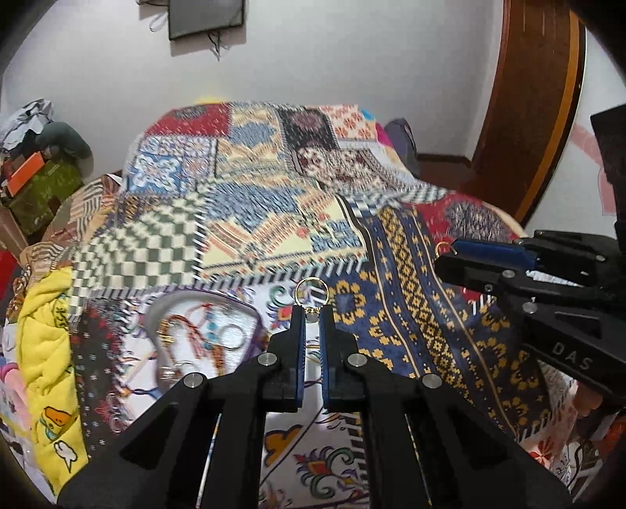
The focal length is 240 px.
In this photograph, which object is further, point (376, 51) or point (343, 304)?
point (376, 51)

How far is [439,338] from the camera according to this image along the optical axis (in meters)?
0.200

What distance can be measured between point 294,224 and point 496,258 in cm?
19.3

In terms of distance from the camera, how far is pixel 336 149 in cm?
58.0

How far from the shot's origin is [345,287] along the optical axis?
0.225 meters

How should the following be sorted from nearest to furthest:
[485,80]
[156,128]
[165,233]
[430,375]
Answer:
[430,375]
[165,233]
[156,128]
[485,80]

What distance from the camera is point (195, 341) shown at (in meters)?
0.161

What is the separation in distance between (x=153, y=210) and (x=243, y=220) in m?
0.135

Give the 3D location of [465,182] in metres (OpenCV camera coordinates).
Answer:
(1.235, -0.567, 1.624)

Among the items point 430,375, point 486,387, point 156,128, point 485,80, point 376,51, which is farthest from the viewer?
point 485,80

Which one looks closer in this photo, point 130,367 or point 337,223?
point 130,367

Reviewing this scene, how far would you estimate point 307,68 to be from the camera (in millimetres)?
1069

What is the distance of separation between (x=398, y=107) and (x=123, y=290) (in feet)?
5.718

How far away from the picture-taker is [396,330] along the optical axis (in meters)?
0.206

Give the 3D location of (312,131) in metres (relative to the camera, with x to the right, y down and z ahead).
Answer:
(-0.005, -0.324, 0.592)

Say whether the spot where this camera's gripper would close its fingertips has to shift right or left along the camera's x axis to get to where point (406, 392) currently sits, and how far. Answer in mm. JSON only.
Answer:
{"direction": "right", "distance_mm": 30}

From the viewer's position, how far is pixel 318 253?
234 millimetres

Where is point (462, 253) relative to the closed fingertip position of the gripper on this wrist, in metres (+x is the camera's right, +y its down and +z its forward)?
(0.096, -0.034, 0.003)

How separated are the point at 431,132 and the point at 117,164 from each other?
7.461 feet

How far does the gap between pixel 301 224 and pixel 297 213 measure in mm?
19

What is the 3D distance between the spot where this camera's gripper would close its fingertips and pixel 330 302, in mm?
93

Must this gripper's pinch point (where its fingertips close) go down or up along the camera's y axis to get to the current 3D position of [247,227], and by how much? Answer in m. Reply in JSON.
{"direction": "up", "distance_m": 0.061}

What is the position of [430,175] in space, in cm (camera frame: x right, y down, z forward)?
(88.0, -57.6, 159.5)

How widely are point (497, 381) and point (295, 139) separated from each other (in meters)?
0.622

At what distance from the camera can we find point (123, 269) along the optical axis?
195 millimetres

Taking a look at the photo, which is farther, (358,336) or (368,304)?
(368,304)

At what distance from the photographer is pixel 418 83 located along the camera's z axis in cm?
123.1
